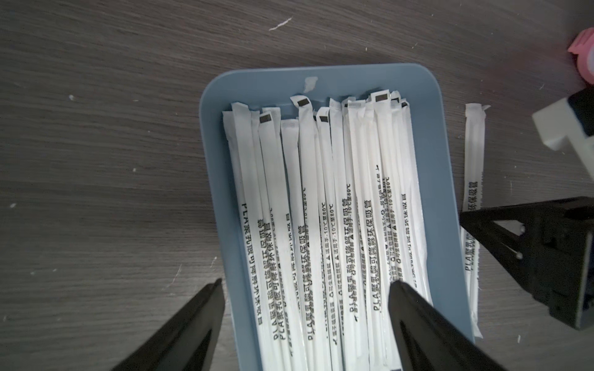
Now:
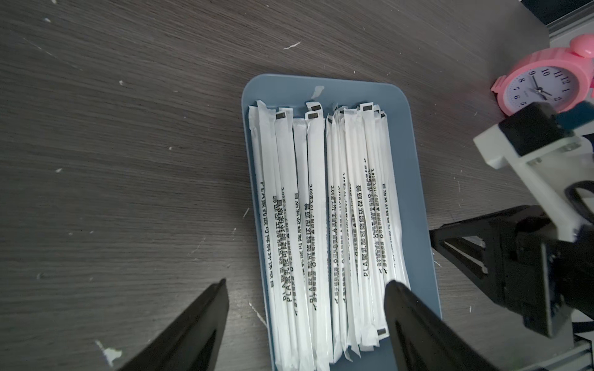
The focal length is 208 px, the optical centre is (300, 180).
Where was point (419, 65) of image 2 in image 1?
[460, 27]
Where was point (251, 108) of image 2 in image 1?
[226, 114]
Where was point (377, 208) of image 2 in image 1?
[393, 226]
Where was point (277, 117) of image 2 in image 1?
[261, 120]
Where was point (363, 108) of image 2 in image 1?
[375, 99]
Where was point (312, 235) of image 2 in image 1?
[308, 263]
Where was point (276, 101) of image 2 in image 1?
[257, 100]
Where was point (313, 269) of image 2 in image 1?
[311, 302]
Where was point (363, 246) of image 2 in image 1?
[373, 275]
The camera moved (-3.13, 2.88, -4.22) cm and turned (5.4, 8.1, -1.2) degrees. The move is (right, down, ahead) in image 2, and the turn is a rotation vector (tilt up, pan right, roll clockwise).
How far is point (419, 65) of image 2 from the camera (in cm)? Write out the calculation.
Match in image 1: (460, 27)
Lens distortion: small, but non-square pixels can throw off triangulation
Estimated depth ≈ 31.7 cm
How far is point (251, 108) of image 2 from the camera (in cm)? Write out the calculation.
Match in image 1: (226, 114)
Lens distortion: small
Without the rotation = (226, 114) rotated by (-5.4, -8.1, 1.2) degrees = (195, 130)
Shift in x = 195 − 251 = -56 px
Pixels from centre = 195 − 300 = -105 px
Depth = (focal length × move right − pixels from centre × move ahead) / shift = (208 × (-3.13) − (-105) × (-4.22)) / (-56) = (-651.04 − 443.1) / (-56) = -1094.14 / (-56) = 19.5 cm
